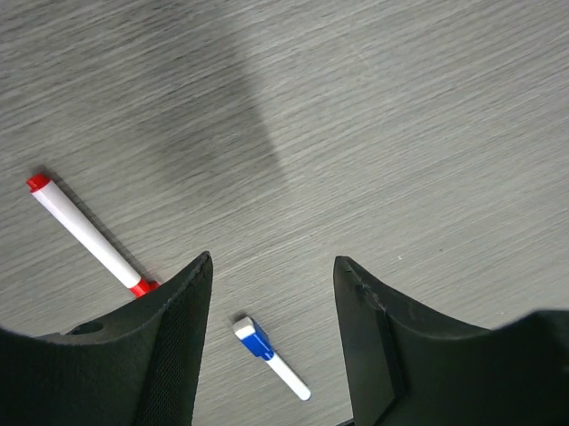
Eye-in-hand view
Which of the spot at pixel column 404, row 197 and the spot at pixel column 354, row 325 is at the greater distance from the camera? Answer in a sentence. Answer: The spot at pixel column 404, row 197 is more distant.
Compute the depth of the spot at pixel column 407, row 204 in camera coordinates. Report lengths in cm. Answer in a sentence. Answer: Its depth is about 22.2 centimetres.
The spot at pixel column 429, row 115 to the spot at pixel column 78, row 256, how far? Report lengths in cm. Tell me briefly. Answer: roughly 20.2 centimetres
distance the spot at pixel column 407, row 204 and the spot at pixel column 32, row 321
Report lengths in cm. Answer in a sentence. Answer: It's about 22.9 centimetres.
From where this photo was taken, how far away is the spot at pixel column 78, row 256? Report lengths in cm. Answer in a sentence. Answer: I'd say 18.4 centimetres.
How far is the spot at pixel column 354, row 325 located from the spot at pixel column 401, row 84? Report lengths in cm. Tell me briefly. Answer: roughly 13.0 centimetres
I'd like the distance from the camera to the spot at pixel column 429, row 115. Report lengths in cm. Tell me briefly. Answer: 19.5 centimetres or so.
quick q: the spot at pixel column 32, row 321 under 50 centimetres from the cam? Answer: Yes.
